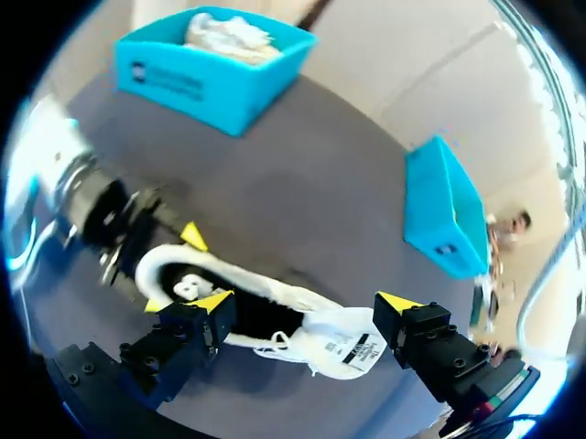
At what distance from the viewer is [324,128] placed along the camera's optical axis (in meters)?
0.396

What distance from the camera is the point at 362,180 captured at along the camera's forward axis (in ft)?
1.312

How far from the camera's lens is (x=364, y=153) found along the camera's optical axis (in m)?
0.434

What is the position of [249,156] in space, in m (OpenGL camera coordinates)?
(-0.094, 0.114, -0.298)

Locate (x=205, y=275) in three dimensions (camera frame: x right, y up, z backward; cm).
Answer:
(-11.5, -5.8, -19.4)

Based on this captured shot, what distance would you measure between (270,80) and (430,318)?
347 millimetres

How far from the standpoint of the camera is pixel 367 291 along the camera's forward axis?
13.14 inches

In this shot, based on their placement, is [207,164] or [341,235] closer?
[207,164]

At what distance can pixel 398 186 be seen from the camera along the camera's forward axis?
18.22 inches

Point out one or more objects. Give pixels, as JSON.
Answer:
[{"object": "shoe", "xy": [275, 321]}]

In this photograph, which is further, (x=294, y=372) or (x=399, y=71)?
(x=399, y=71)

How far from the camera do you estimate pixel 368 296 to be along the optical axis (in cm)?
33.2

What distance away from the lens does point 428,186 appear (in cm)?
39.8

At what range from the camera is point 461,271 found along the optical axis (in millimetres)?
446

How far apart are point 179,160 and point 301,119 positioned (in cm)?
26.2

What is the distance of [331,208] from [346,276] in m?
0.124

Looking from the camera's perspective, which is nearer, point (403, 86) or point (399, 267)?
point (399, 267)

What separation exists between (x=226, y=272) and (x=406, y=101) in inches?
64.41
